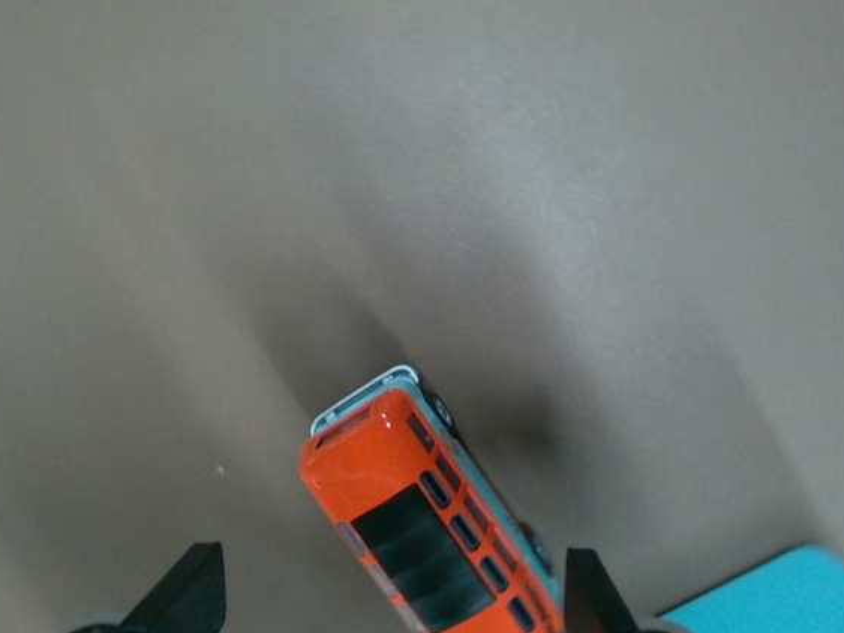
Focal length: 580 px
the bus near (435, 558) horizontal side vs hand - Right.
